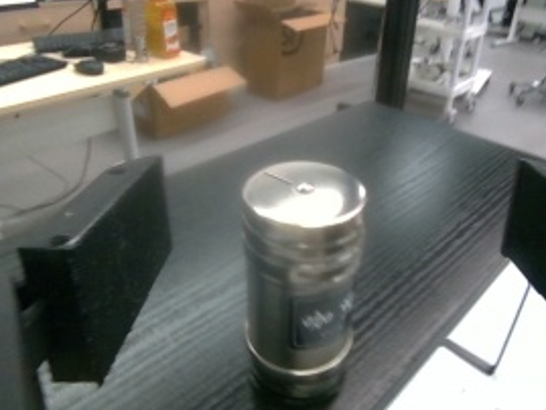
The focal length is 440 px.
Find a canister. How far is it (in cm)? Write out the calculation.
Location: (301, 279)
Edges: (248, 282), (352, 282)
Size in pixels = 352 − 248 = 104 px
Real size ≈ 3.4 cm
Depth = focal length × real size / size in pixels = 440 × 3.4 / 104 = 14.4 cm
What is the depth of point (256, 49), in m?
2.76
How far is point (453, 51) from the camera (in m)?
2.67
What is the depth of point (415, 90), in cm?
286.4
